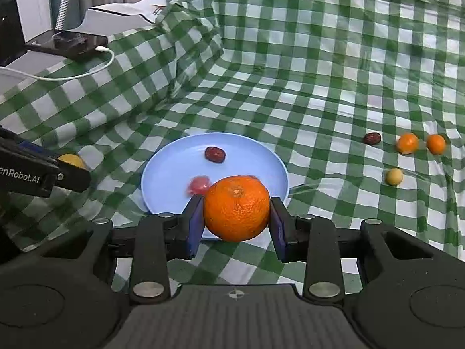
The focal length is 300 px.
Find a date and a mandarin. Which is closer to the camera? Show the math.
Date: at (372, 138), depth ≈ 47.5 cm
Mandarin: at (237, 208), depth ≈ 12.8 cm
Compare the depths: 12.8 < 47.5
Closer to the camera: mandarin
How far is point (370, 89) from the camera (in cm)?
60.0
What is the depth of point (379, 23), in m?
0.583
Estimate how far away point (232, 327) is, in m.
0.046
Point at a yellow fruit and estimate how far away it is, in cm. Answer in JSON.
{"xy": [394, 176], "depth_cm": 40.0}
